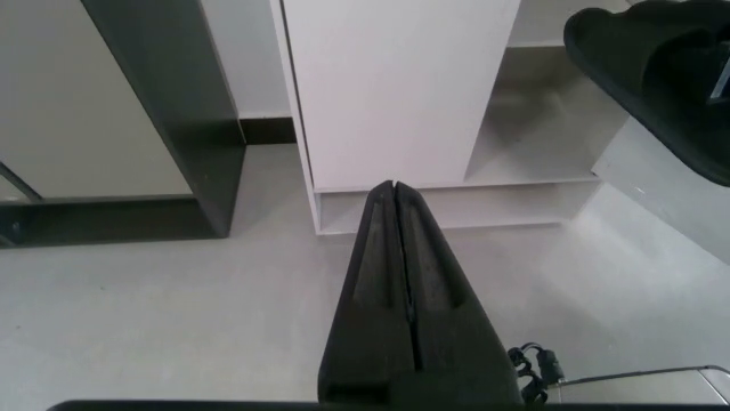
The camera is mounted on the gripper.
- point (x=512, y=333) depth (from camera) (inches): 22.3
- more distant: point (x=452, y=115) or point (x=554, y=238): point (x=554, y=238)
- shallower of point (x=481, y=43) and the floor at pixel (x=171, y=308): point (x=481, y=43)
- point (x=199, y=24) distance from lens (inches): 22.0
